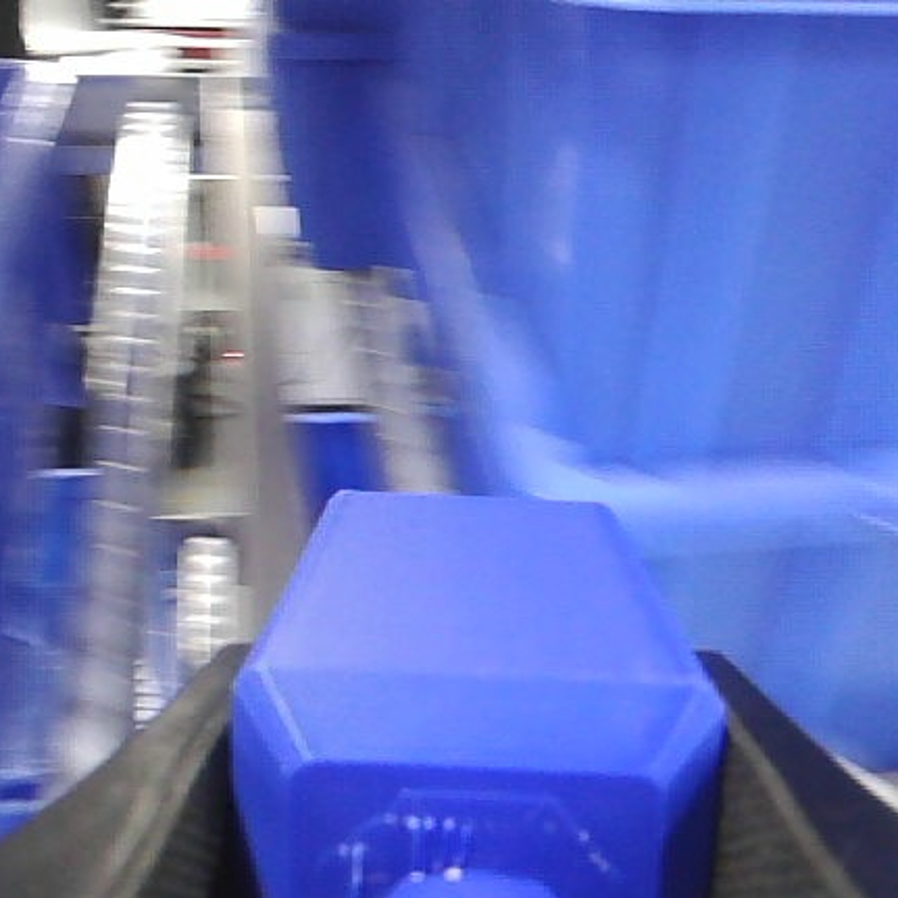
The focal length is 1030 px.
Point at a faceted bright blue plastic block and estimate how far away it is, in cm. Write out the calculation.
Position in the image: (480, 717)
Edges: (234, 746), (721, 746)
Size in the image = 721 - 234 = 487 px
Real size ≈ 4.3 cm
Distance from the camera = focal length × real size / size in the image = 1030 × 4.3 / 487 = 9.1 cm
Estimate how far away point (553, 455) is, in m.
0.341
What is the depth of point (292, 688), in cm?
9.1
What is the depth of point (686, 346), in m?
0.322
